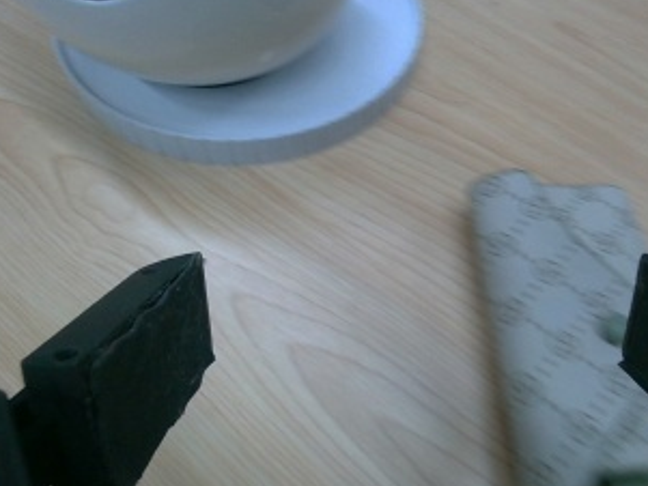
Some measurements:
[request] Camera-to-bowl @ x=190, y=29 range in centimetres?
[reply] Its depth is about 14.5 centimetres.
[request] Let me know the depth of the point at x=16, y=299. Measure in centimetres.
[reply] It's roughly 17.3 centimetres from the lens.
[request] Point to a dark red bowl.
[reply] There isn't a dark red bowl in this view.
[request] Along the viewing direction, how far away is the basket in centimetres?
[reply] I can't tell, because I don't see any basket.
